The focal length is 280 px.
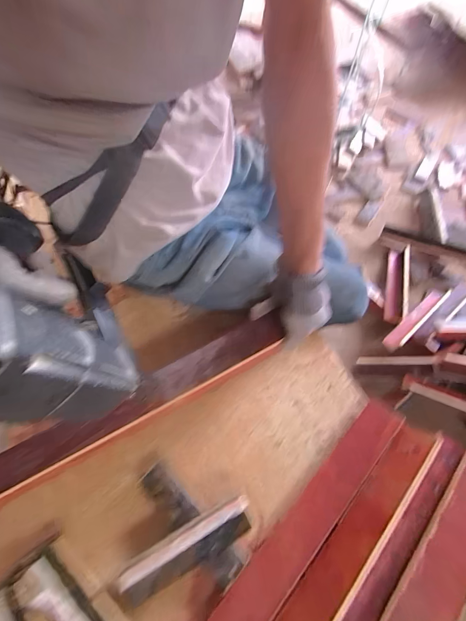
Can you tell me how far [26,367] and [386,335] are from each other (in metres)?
1.09

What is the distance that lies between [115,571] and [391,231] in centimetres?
142.2

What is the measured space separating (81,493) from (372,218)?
1.46 m

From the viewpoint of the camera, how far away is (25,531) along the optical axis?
0.37 m

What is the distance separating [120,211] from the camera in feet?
1.14

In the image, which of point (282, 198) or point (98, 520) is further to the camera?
point (98, 520)

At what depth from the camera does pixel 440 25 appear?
1777 mm

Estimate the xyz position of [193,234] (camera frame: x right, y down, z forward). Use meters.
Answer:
(-0.061, -0.118, 0.426)

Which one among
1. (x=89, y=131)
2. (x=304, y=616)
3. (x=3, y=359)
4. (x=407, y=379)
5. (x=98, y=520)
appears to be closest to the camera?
(x=3, y=359)

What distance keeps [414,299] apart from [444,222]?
0.44 metres

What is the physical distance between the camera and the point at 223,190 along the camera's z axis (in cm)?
43.8

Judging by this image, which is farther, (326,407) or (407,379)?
(407,379)

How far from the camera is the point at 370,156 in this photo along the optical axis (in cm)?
146.8

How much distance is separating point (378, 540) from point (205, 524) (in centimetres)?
20.0

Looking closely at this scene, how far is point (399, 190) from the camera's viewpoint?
1.38 meters

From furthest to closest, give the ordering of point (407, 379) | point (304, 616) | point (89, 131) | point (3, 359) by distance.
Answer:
point (407, 379) → point (304, 616) → point (89, 131) → point (3, 359)

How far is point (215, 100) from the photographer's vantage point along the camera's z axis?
395 mm

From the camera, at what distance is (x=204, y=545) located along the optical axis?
340mm

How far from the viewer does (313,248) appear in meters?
0.32

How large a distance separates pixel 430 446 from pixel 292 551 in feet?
0.70

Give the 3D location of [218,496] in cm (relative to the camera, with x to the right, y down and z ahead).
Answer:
(-2.0, 25.1, 37.6)

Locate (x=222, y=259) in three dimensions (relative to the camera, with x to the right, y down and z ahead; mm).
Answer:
(-17, -78, 424)

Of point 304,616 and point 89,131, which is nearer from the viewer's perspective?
point 89,131
